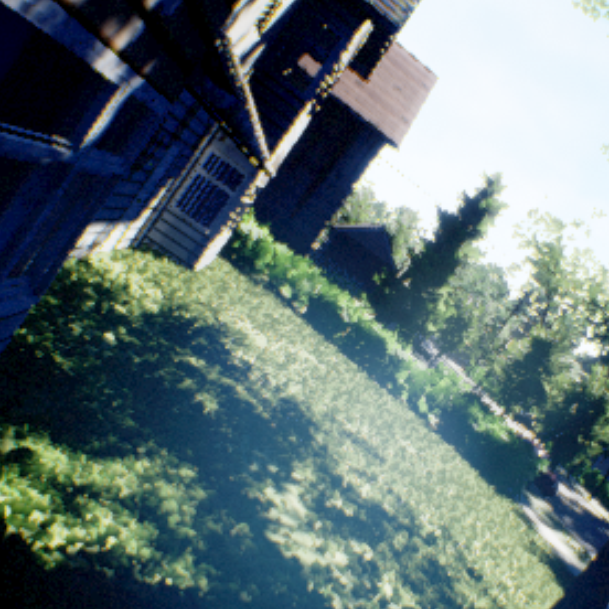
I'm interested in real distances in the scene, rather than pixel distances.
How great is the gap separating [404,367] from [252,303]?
8492mm

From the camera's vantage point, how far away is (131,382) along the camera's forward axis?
25.7 feet

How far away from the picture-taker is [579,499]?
39822mm

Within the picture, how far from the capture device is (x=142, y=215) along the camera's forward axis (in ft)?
45.4

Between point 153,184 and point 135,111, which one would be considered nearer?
point 135,111

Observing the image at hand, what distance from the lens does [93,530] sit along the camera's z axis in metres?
4.98

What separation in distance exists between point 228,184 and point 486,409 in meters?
20.8

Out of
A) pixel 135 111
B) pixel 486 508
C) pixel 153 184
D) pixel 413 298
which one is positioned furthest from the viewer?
pixel 413 298

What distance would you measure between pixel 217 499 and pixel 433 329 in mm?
44584

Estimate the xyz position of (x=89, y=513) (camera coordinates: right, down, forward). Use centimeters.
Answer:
(-148, 151, 525)

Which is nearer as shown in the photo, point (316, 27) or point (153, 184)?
point (153, 184)

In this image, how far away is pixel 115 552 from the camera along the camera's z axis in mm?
4836

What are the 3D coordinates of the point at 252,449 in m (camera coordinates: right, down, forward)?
(-0.58, 1.79, 8.71)

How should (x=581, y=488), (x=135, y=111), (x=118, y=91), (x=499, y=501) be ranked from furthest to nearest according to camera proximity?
(x=581, y=488), (x=499, y=501), (x=135, y=111), (x=118, y=91)

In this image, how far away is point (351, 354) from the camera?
25375mm

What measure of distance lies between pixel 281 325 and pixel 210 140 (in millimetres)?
6010

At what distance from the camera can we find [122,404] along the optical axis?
7.12 m

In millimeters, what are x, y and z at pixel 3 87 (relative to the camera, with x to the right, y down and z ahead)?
(-1369, -999, 3738)

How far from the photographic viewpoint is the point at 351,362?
23.2 m

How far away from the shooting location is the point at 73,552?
4738 millimetres

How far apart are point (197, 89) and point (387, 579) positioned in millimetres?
5557

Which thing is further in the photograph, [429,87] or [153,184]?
[429,87]

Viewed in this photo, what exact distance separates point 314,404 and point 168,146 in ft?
16.4
